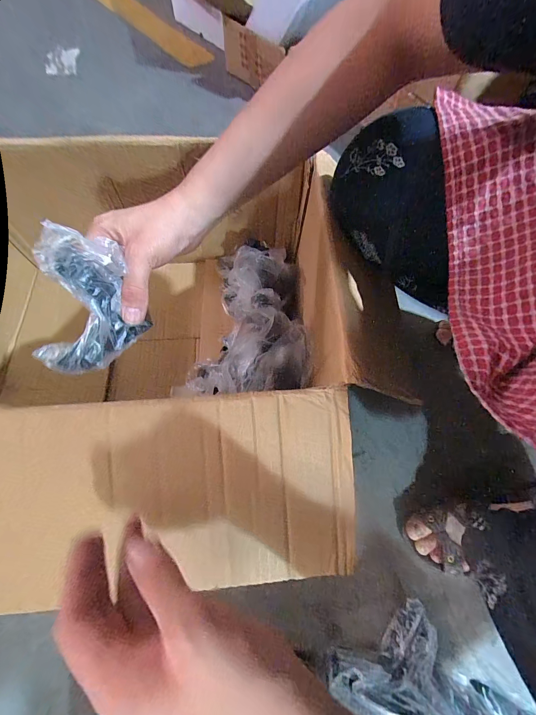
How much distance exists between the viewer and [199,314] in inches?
25.76

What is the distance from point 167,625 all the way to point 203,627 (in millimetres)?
19

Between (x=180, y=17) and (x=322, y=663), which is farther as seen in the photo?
(x=180, y=17)

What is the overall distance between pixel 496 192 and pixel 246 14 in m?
1.33

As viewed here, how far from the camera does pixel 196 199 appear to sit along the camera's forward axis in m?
0.30

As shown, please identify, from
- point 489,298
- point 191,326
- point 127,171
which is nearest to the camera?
point 489,298

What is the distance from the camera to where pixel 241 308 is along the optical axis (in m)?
0.53

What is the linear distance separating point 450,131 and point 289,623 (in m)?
0.58

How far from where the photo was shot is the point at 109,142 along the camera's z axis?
43.0cm

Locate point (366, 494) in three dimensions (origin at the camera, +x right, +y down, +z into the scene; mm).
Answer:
(160, 221, 500)

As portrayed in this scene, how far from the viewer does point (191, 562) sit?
27.2 cm

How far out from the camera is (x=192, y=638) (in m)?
0.15

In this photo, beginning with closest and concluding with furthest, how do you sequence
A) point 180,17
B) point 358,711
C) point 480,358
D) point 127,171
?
point 480,358, point 358,711, point 127,171, point 180,17

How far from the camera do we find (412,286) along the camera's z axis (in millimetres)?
380

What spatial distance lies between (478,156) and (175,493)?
15.28 inches

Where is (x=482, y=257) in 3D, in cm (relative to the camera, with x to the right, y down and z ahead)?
(18.9, -8.8, 27.2)

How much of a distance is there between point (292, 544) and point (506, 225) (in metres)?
0.34

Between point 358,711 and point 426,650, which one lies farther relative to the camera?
point 426,650

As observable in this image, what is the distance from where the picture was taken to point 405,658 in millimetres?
377

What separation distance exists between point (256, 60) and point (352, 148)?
125.2cm

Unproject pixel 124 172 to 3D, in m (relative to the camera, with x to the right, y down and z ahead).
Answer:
(-0.220, -0.283, 0.474)

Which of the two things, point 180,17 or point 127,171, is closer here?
point 127,171

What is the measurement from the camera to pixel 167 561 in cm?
18.7
